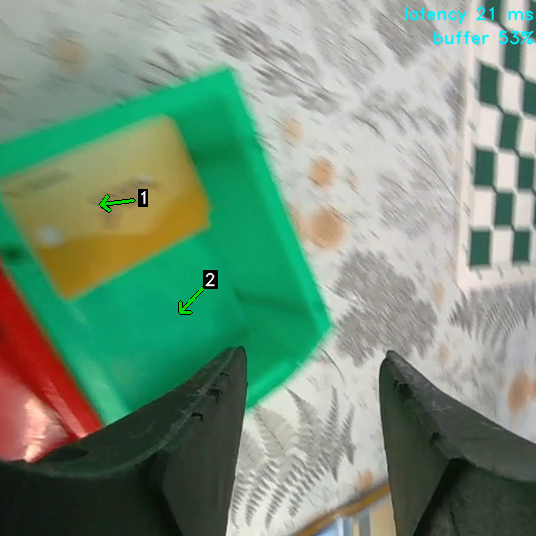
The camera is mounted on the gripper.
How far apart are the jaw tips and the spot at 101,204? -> 14.8 centimeters
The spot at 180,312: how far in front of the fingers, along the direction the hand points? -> 10.5 centimeters
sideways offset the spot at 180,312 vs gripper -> 7.9 centimeters left
